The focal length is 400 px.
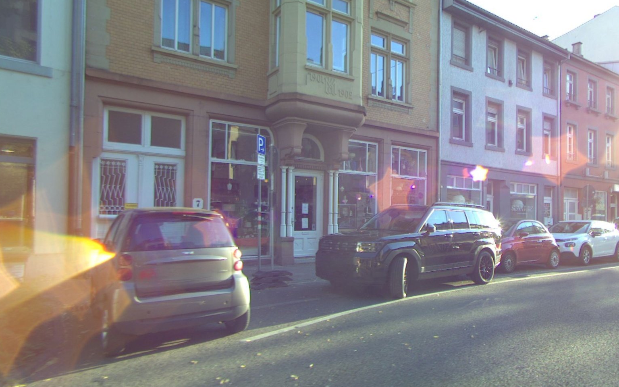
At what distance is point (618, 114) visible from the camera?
81.4 ft

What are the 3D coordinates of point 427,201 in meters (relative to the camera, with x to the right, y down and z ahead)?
(4.59, 0.29, 15.20)

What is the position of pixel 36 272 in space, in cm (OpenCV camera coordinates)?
(-580, 162, 867)

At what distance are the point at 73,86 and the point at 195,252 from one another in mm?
6718

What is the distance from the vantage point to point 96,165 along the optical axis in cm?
965

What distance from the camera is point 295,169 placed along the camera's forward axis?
12111mm

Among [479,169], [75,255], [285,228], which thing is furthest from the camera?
[479,169]

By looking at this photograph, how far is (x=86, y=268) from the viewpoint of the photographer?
9254 mm

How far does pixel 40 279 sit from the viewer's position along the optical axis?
28.3ft

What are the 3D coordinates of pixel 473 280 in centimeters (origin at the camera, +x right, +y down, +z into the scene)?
(367, 188, 868)

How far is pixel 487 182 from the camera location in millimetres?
18221

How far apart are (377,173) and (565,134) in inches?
559

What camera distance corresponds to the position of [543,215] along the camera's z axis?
19.8 meters

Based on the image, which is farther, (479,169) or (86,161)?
(479,169)

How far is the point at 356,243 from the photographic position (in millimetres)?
7075

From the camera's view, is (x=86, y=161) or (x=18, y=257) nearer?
(x=18, y=257)

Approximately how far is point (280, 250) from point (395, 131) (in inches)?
243

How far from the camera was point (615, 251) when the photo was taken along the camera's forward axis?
46.2 feet

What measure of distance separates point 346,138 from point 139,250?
9740 millimetres

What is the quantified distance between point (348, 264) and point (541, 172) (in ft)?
54.9

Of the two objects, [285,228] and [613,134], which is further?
[613,134]

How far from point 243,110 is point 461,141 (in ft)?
31.3

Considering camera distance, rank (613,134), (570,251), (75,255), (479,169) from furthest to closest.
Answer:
(613,134)
(479,169)
(570,251)
(75,255)
